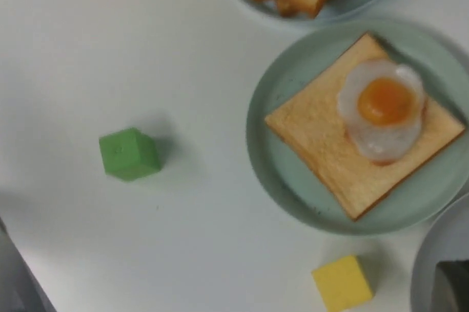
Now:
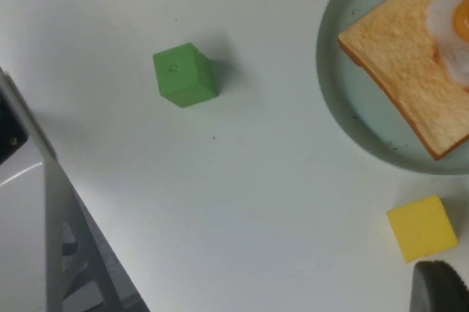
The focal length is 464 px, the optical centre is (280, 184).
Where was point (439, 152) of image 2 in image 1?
[354, 216]
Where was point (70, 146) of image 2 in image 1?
[20, 220]
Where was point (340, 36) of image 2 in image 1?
[266, 118]
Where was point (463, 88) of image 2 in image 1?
[370, 161]
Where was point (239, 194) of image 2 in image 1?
[182, 260]
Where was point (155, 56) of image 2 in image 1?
[100, 139]
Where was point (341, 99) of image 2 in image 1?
[270, 171]
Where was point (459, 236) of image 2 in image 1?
[375, 289]
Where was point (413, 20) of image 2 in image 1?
[326, 104]
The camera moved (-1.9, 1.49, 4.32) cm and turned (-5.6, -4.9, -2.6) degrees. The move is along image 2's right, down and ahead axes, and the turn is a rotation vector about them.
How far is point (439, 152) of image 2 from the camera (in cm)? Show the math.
Match in image 1: (354, 216)
Lens distortion: small
With the camera's turn undone = (354, 216) rotated by (5.6, 4.9, 2.6) degrees = (395, 175)
Disparity in x = 395 - 439 = -44 px
Pixels from centre = 395 - 280 = 115 px
Depth = (focal length * move right - pixels from centre * move ahead) / disparity = (464 * (-1.9) - 115 * 4.32) / (-44) = (-881.6 - 496.8) / (-44) = -1378.4 / (-44) = 31.3 cm
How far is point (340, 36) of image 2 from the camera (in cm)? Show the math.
Match in image 1: (266, 118)
Lens distortion: small
With the camera's turn undone = (266, 118) rotated by (5.6, 4.9, 2.6) degrees = (310, 71)
Disparity in y = 71 - 36 = 35 px
Pixels from centre = 71 - 184 = -113 px
Depth = (focal length * move down - pixels from centre * move ahead) / disparity = (464 * 1.49 - (-113) * 4.32) / 35 = (691.36 - (-488.16)) / 35 = 1179.52 / 35 = 33.7 cm
